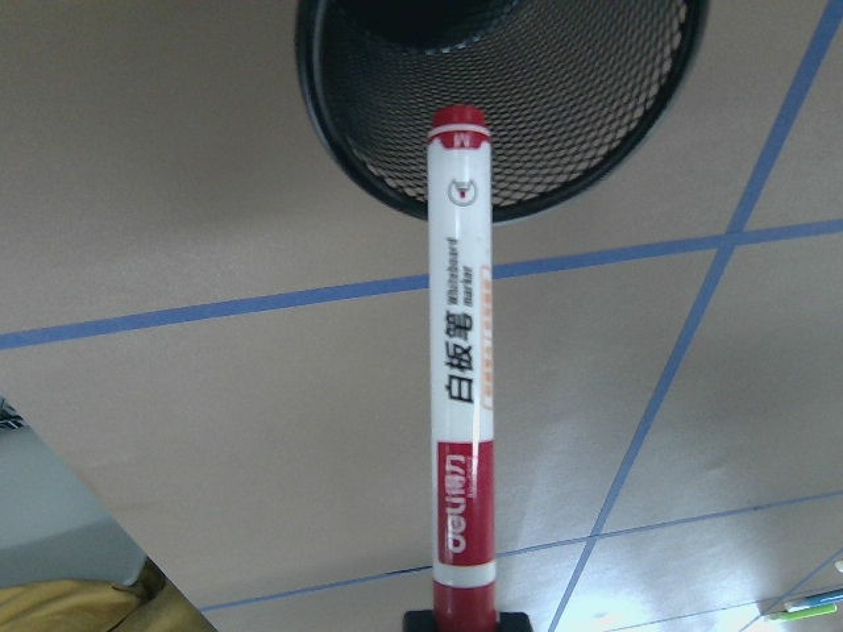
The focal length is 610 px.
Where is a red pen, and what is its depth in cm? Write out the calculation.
Position in the image: (461, 356)
Edges: (430, 369), (493, 368)
Apparent size = √((493 − 430)² + (369 − 368)²) = 63 px
Actual size ≈ 1.4 cm
Depth = focal length × actual size / apparent size = 610 × 1.4 / 63 = 13.6 cm
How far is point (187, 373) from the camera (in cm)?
36.3
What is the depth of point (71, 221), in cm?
27.6
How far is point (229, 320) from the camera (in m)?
0.335
